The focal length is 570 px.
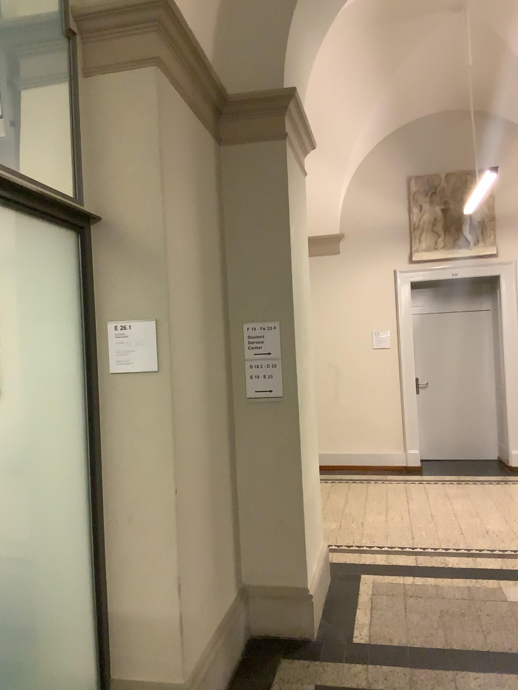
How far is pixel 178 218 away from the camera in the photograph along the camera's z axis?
2.52 meters

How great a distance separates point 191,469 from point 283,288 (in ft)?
3.92

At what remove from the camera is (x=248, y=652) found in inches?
119

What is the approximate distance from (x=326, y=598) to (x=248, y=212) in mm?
2410

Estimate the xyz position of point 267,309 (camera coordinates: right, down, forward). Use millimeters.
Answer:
(52, -155, 3229)

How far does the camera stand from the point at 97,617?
2.39m

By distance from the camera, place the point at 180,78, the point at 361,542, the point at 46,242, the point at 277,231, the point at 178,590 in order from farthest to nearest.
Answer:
the point at 361,542 > the point at 277,231 > the point at 180,78 > the point at 178,590 > the point at 46,242

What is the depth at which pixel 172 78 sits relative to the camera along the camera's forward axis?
2.51 m

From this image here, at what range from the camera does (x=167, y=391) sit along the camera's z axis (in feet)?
7.78

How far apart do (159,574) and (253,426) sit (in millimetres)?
1078

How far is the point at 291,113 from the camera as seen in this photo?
3379mm

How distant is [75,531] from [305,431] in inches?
57.2

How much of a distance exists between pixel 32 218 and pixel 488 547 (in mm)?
4020

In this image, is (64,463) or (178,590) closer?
(64,463)

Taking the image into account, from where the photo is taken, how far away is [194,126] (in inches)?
110

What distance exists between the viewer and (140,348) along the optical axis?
2344mm

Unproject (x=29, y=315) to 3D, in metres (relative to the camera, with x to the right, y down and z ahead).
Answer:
(-0.79, -0.08, 1.98)

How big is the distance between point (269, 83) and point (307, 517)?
2.44 m

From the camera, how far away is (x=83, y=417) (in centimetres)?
233

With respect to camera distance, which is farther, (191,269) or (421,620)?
(421,620)

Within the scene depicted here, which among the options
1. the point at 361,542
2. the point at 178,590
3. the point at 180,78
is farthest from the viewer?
the point at 361,542

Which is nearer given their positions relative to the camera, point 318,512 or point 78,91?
point 78,91

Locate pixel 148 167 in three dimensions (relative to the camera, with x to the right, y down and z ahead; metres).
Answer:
(-0.45, -0.70, 2.35)
